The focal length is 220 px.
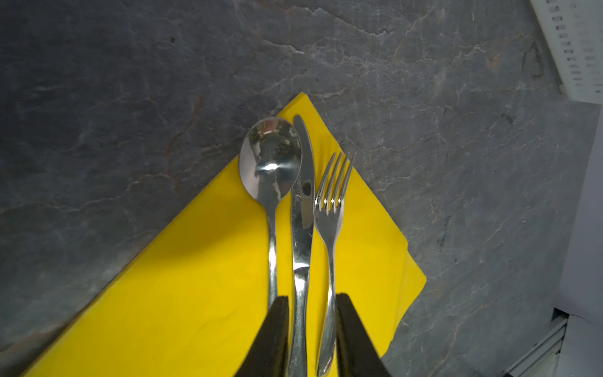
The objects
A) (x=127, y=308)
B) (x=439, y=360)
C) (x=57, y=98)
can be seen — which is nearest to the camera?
(x=57, y=98)

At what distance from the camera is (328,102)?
13.7 cm

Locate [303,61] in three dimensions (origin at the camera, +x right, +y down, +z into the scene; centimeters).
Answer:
(0.2, -6.9, 12.6)

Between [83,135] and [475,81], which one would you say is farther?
[475,81]

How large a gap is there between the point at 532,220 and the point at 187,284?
0.409m

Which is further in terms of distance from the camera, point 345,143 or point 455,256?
point 455,256

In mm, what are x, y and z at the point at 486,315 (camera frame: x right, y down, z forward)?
(240, 154, 279)

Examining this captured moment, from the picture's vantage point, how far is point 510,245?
0.891 ft

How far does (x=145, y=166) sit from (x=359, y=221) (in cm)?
13.2

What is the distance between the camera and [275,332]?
0.252 ft

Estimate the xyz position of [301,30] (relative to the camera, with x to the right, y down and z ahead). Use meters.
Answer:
(0.000, -0.084, 0.122)

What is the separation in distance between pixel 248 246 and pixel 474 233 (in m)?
0.241

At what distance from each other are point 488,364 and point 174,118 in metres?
0.467

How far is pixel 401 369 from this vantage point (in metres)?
0.220

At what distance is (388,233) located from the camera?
17.2cm

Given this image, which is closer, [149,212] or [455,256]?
[149,212]

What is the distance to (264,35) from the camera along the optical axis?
11.5cm

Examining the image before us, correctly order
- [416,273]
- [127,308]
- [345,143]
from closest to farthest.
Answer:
[127,308]
[345,143]
[416,273]

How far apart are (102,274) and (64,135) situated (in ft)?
0.196

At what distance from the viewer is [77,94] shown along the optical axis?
0.301 ft

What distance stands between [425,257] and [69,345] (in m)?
0.245

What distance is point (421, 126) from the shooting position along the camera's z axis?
173 millimetres

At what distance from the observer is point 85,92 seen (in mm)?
93
